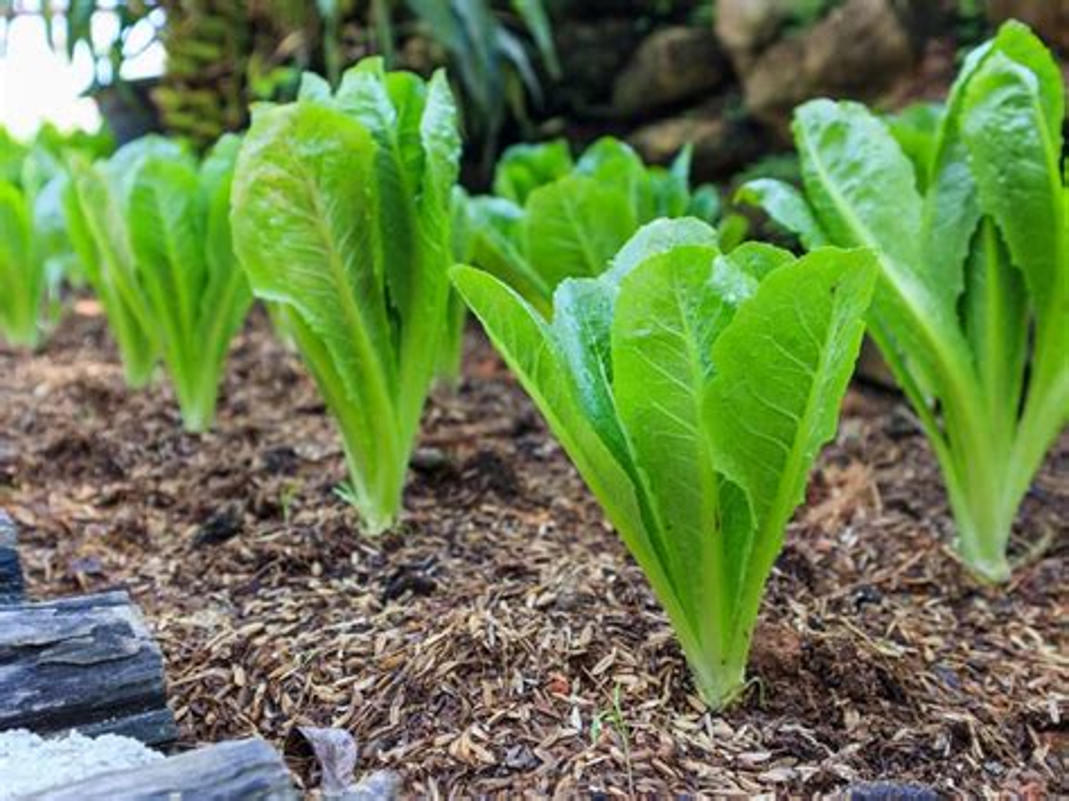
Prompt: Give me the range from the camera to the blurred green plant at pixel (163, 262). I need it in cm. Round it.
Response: 103 centimeters

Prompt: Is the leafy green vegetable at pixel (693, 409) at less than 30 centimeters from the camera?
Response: no

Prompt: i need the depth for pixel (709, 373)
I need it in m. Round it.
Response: 0.67 meters

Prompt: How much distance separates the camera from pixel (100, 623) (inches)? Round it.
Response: 27 inches

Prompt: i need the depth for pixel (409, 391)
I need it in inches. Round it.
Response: 34 inches

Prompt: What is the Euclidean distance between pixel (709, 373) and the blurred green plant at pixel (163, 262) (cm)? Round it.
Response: 48 centimeters

